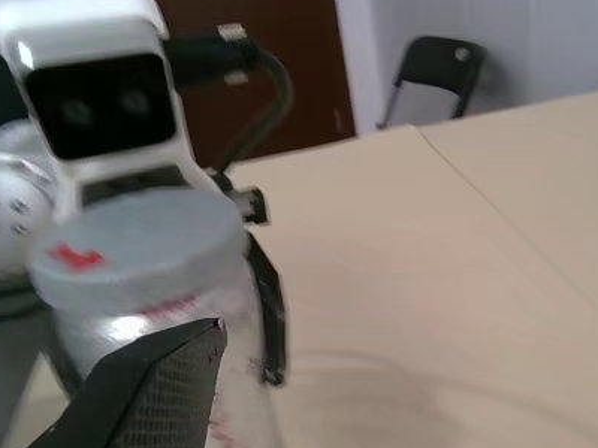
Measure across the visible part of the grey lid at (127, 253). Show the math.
True span ≈ 4.9 cm
Endpoints: (35, 283), (241, 218)
Span in the image = √((241 − 35)² + (283 − 218)²) = 216 px
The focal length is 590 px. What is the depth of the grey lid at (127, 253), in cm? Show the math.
Depth = focal length × true span ÷ span in the image = 590 × 4.9 ÷ 216 = 13.4 cm
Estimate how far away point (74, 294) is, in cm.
12.8
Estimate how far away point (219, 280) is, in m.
0.141
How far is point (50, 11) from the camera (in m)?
0.167
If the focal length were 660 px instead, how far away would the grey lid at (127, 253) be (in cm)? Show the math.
Depth = focal length × true span ÷ span in the image = 660 × 4.9 ÷ 216 = 15.0 cm
